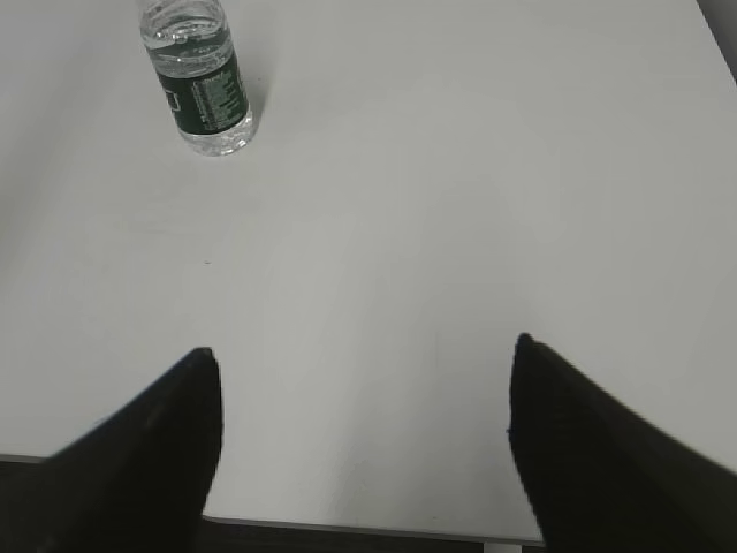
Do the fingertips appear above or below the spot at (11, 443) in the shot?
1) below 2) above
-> 2
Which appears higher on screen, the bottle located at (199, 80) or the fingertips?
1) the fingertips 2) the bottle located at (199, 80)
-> 2
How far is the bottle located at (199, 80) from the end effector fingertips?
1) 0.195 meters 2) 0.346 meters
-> 2
